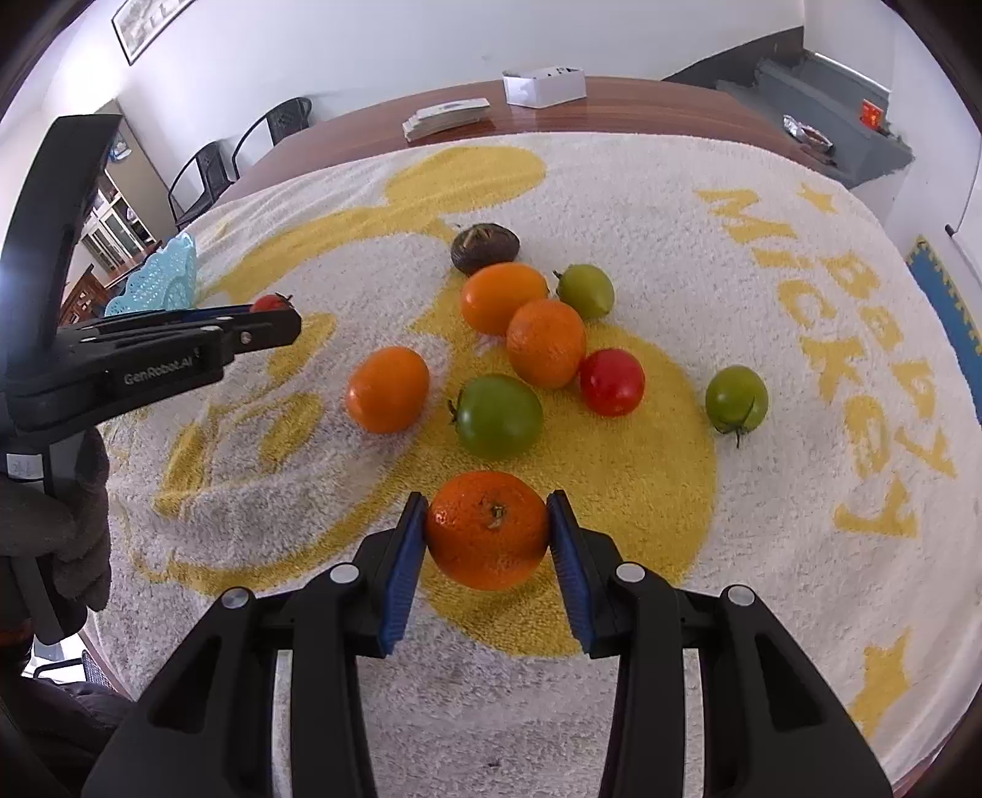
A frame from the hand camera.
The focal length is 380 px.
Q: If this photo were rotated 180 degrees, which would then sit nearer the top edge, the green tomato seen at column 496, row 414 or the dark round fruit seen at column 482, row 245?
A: the green tomato
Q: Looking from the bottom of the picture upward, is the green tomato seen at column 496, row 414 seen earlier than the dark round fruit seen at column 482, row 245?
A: yes
